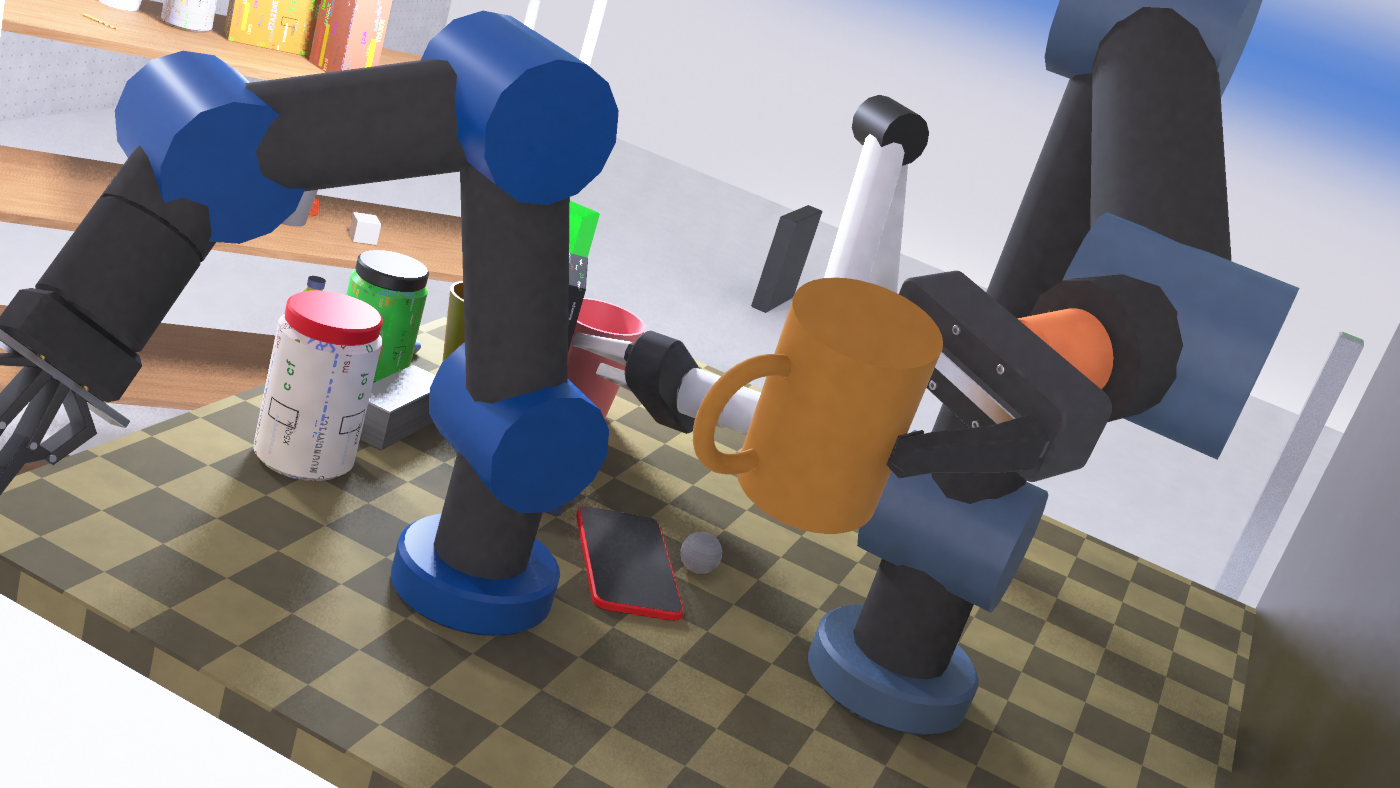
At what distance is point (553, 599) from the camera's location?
3.831 ft

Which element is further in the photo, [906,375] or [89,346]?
[89,346]

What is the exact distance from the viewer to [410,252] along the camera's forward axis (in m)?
2.55

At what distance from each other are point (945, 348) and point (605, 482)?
68.5 centimetres

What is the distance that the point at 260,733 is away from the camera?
0.98m

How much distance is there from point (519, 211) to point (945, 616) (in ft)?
1.50

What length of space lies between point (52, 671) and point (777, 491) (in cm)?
183.3

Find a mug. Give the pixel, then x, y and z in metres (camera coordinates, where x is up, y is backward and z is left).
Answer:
(826, 404), at (-0.005, -0.671, -0.056)

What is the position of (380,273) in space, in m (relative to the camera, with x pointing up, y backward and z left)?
(0.113, -1.412, 0.299)

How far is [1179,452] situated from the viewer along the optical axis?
15.227 ft

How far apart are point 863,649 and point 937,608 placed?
7.5 cm

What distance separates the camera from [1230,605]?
5.184ft

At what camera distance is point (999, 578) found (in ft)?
3.64

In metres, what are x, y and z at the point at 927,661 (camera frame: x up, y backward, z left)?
(-0.208, -1.176, -0.177)

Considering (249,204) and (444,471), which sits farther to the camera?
(444,471)

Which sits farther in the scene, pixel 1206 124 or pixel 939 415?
pixel 939 415

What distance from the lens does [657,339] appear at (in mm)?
1336

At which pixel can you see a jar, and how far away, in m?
(318, 385), 1.212 m

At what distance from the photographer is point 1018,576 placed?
149.2 centimetres
